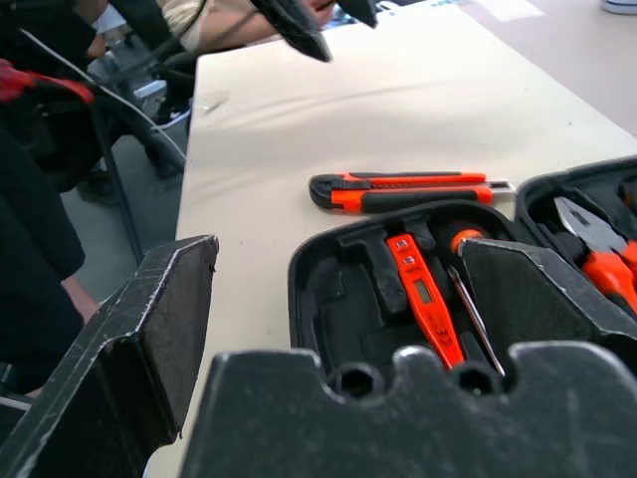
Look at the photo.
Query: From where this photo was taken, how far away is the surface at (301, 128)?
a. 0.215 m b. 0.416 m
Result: b
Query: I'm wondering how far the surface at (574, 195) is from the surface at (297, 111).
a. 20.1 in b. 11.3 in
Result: b
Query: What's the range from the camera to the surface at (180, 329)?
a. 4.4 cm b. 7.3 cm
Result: b
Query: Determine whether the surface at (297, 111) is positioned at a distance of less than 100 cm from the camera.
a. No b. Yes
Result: b
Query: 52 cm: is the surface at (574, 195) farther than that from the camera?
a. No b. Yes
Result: a
